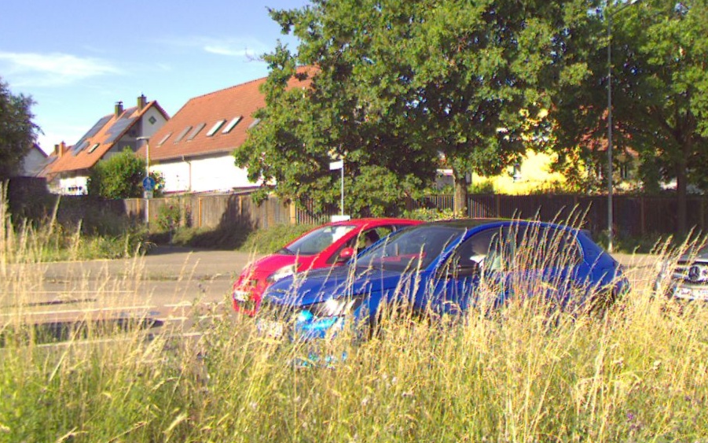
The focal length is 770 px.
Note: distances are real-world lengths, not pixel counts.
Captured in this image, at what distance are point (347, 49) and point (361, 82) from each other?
111cm

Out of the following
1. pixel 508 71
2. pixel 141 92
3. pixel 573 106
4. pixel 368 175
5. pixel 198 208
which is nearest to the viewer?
pixel 508 71

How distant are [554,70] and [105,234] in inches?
569

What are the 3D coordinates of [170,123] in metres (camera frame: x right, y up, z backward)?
(-15.18, 7.72, -63.35)

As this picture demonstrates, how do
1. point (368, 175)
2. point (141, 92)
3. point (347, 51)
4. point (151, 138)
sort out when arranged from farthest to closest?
point (141, 92) → point (151, 138) → point (368, 175) → point (347, 51)

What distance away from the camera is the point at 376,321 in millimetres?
4634

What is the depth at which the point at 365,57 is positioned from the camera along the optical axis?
989 inches

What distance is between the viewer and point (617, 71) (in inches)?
1159

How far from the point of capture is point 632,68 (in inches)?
1178

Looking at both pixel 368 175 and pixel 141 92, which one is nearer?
pixel 368 175

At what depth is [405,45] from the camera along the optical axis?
2199 centimetres

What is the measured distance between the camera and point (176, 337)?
29.7 feet

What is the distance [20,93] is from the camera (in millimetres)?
55555

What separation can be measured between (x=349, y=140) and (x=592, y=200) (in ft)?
33.5

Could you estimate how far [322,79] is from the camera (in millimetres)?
25250

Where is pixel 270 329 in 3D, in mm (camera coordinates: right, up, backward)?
(-725, -893, -6709)

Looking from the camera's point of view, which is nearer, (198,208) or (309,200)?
(309,200)

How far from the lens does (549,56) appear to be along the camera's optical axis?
75.5ft

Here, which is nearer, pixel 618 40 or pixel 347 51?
pixel 347 51

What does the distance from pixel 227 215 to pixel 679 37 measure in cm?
1786

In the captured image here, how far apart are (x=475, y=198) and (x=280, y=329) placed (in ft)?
72.9

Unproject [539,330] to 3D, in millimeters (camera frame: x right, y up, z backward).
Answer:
(1237, -693, -5234)

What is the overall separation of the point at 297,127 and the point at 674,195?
53.1 ft
